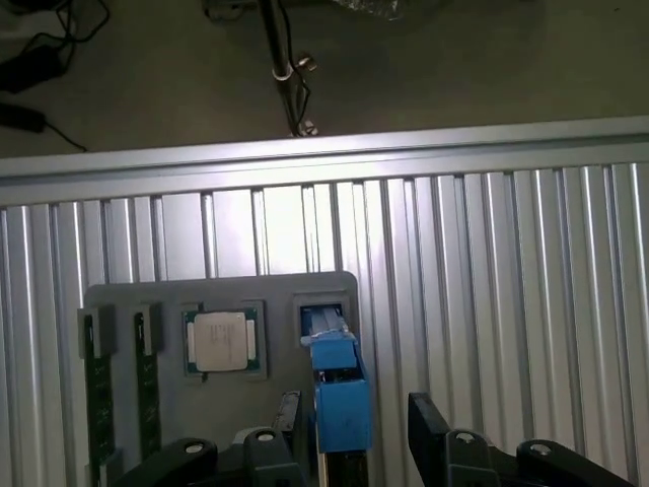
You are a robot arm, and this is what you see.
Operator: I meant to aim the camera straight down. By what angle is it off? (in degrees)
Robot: 3 degrees
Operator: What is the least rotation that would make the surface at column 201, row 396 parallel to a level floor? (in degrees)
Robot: 1 degree
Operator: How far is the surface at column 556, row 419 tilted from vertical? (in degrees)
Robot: 90 degrees
